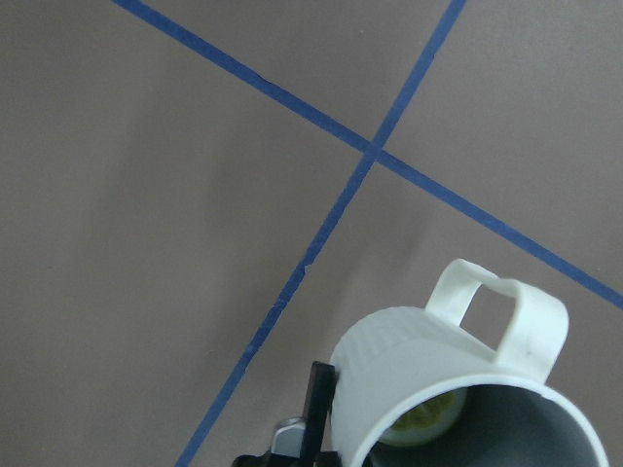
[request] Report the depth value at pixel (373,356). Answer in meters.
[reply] 0.177 meters
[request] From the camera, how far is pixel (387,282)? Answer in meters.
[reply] 0.361 meters
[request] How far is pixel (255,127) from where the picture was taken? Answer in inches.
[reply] 13.1 inches
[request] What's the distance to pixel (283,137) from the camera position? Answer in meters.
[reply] 0.336 meters
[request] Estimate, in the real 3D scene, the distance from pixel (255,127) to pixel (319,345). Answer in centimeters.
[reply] 17.9 centimeters
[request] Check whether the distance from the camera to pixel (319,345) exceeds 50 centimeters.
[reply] No
